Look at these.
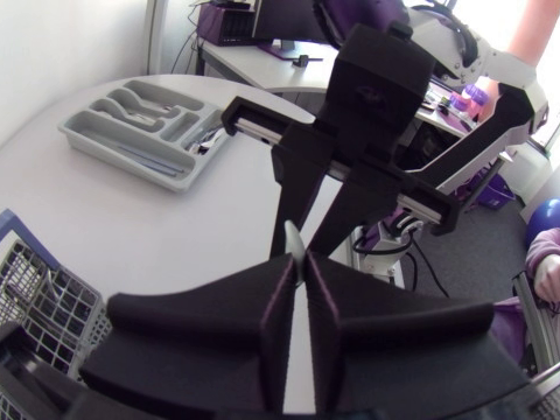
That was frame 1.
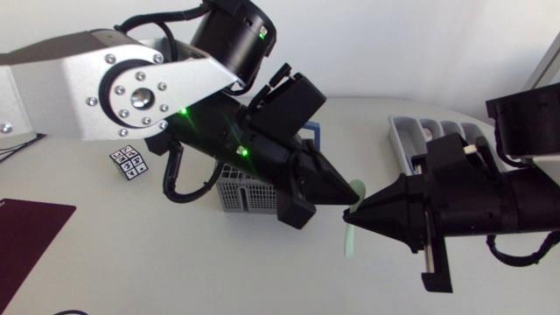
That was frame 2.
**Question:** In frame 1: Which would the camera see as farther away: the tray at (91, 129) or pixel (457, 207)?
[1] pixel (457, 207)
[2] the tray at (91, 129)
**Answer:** 2

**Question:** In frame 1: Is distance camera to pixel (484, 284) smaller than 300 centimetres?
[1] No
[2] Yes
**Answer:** 2

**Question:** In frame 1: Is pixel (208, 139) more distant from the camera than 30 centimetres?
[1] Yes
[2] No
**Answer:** 1

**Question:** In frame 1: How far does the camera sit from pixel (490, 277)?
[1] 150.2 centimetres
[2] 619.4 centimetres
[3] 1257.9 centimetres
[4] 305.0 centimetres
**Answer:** 1

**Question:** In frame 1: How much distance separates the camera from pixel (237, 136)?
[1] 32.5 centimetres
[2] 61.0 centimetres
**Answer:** 2

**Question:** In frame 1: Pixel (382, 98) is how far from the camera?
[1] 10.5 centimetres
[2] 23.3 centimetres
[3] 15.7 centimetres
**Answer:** 1

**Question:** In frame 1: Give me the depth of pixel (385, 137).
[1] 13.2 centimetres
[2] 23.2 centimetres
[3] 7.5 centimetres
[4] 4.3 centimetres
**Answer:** 1

